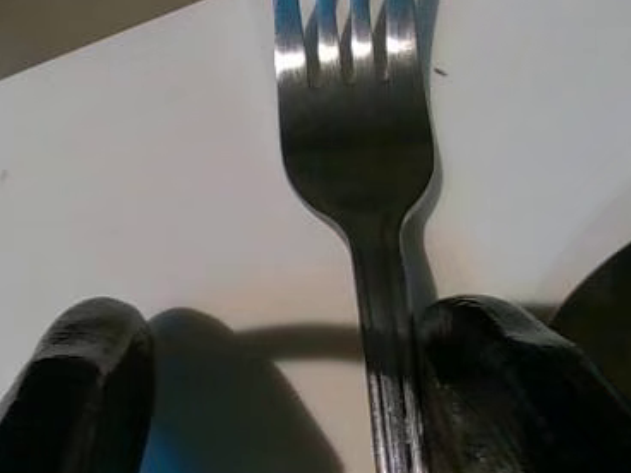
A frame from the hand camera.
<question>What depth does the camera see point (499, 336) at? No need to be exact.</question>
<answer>0.09 metres</answer>
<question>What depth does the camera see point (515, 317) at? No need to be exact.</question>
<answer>0.09 metres</answer>
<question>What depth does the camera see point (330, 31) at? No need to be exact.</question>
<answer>0.13 metres</answer>
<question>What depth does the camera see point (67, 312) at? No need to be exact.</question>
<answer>0.10 metres</answer>
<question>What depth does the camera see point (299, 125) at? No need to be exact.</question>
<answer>0.12 metres</answer>
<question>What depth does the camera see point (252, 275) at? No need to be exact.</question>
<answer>0.11 metres</answer>
